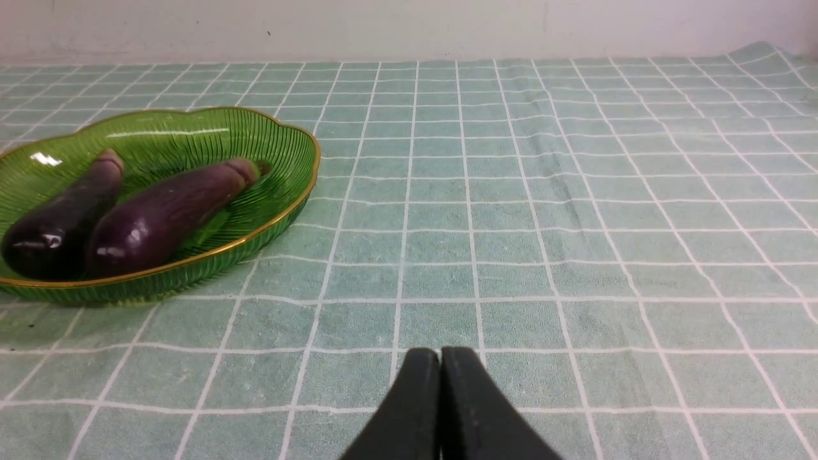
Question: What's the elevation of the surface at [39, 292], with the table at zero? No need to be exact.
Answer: 3 centimeters

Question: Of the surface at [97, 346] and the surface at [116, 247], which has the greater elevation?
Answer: the surface at [116, 247]

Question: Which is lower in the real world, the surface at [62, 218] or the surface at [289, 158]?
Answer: the surface at [289, 158]

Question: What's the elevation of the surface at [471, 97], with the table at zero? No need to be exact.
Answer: 0 centimeters

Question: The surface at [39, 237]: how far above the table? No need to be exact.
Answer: 4 centimeters

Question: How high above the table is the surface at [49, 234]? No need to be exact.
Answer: 4 centimeters

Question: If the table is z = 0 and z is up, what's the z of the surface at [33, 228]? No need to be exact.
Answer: 4 centimeters

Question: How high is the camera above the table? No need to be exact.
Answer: 23 centimeters

